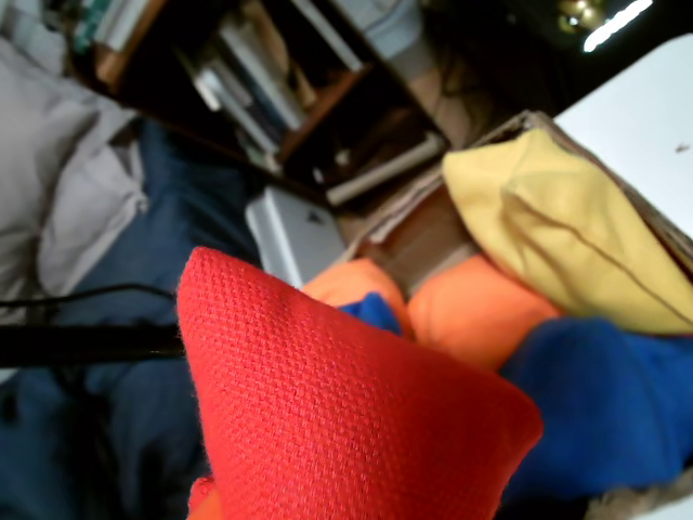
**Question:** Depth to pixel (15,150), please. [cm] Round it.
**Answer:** 67 cm.

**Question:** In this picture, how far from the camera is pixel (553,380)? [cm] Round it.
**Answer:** 13 cm.

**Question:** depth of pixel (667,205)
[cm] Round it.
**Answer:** 19 cm.

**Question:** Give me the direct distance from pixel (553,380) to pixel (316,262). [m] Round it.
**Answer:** 0.66 m.

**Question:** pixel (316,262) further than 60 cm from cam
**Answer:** Yep.

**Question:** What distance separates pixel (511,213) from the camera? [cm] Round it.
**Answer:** 13 cm.

